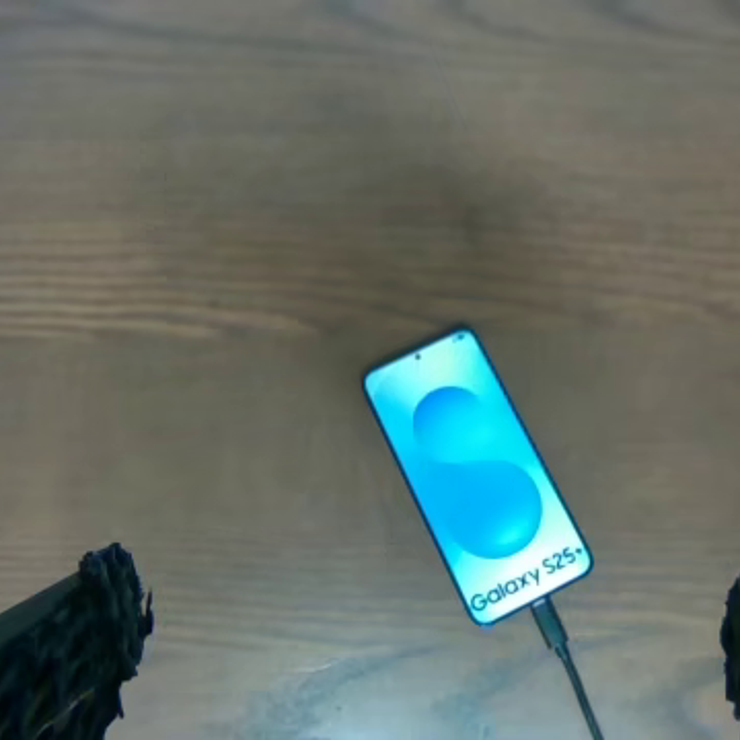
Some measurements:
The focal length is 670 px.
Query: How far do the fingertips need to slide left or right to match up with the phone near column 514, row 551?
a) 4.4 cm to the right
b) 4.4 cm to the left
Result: a) 4.4 cm to the right
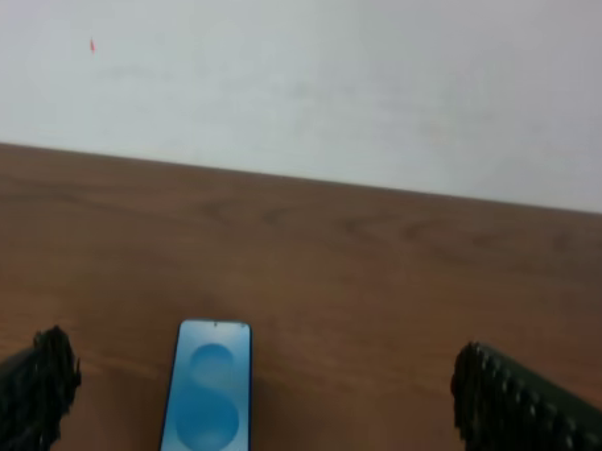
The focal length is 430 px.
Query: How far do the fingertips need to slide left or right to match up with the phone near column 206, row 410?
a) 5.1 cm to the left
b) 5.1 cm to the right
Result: a) 5.1 cm to the left
